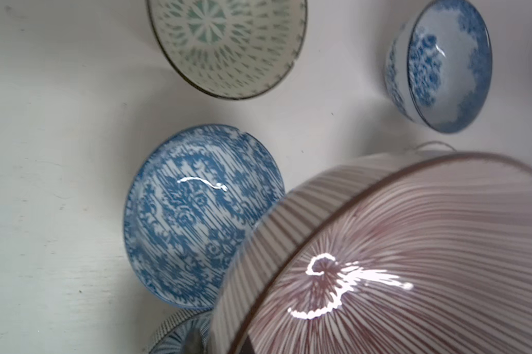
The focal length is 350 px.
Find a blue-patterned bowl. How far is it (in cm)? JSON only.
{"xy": [207, 184], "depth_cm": 28.2}
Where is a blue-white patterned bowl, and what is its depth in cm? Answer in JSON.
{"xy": [440, 62], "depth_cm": 36.6}
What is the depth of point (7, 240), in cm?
23.7
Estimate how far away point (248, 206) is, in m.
0.279
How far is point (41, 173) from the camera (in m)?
0.242
